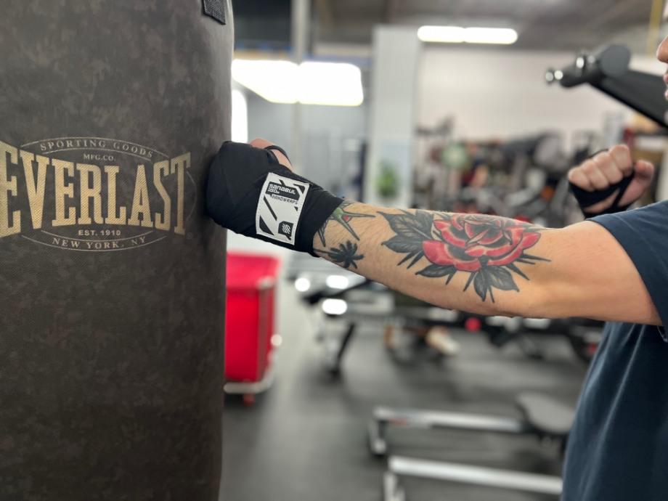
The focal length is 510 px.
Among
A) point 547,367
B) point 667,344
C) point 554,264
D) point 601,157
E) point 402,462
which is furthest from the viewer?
point 547,367

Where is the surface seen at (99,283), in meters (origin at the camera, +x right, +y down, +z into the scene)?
(-0.29, 0.04, 0.63)

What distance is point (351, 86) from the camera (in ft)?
19.0

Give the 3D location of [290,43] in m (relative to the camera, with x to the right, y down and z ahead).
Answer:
(-0.48, -2.25, 5.59)

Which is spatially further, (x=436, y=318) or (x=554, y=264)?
(x=436, y=318)

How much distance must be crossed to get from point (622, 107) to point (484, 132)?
235 cm

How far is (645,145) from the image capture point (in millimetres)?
7078

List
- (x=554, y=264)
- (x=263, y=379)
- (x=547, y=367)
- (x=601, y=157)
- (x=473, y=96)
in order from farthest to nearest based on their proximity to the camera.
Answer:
(x=473, y=96) > (x=547, y=367) > (x=263, y=379) > (x=601, y=157) > (x=554, y=264)

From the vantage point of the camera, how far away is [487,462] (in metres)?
2.53

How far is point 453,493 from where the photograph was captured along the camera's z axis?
2.24 meters

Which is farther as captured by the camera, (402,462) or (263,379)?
(263,379)

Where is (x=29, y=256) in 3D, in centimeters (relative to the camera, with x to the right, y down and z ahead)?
(-36, 1, 61)

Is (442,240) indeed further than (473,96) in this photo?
No

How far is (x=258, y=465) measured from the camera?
2.34m

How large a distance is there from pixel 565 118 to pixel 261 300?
8.90m

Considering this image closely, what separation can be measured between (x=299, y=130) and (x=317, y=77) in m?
0.94

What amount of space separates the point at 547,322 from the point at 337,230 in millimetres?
2884

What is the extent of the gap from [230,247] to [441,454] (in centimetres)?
260

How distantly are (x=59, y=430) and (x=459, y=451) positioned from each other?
7.67 ft

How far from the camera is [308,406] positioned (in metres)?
2.97

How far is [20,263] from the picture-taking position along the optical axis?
607 millimetres

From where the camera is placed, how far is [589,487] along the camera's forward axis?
0.81 m

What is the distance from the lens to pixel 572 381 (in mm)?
3551
